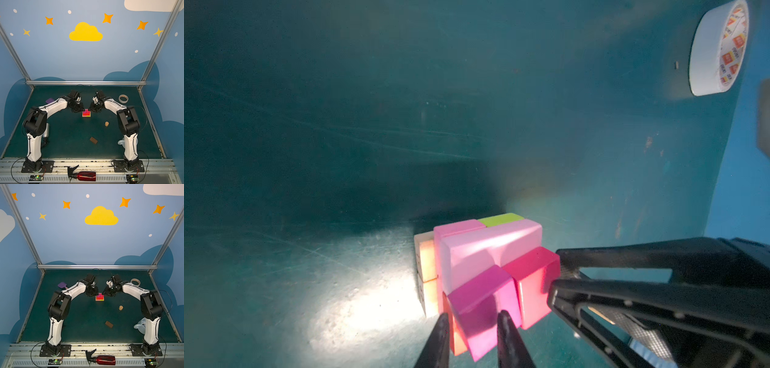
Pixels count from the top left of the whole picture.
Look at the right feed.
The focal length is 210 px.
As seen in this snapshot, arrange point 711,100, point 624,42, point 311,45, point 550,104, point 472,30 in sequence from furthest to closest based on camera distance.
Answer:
point 711,100 > point 624,42 > point 550,104 > point 472,30 > point 311,45

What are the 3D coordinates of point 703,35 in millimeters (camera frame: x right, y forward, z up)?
(271, 244, 181)

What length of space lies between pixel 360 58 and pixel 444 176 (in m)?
0.071

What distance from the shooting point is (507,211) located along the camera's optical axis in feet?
0.543

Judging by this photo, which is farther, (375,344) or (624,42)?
(624,42)

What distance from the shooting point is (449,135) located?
0.131 m

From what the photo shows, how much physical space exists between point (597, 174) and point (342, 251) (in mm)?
229

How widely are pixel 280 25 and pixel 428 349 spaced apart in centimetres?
13.6

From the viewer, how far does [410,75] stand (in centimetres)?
11.4

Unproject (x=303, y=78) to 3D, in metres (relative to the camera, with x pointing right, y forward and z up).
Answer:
(-0.078, 0.094, 0.052)

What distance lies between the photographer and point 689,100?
0.901 feet

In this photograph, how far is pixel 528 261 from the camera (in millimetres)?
116

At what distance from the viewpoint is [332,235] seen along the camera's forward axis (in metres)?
0.111

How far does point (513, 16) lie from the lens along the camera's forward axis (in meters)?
0.136

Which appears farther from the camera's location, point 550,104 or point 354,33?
point 550,104

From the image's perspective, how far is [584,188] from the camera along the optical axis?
20.7 centimetres

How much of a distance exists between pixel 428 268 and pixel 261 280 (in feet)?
0.264
